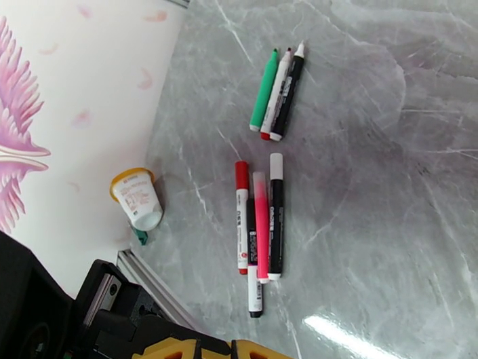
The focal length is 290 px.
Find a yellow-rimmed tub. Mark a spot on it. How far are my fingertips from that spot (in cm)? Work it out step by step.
Where the fingertips would meet: pixel (220, 350), depth ≈ 9.0 cm
Yellow-rimmed tub: pixel (136, 199), depth ≈ 53.6 cm
Ahead = object depth − fingertip depth = 53.6 − 9.0 = 44.6 cm
Right of the fingertips ≈ -15.0 cm
Down from the fingertips ≈ -6.6 cm
Distance = √(ahead² + right² + down²) = √(44.6² + (-15.0)² + (-6.6)²) = 47.5 cm
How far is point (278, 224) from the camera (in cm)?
31.6
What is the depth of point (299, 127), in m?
0.32
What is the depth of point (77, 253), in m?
0.69
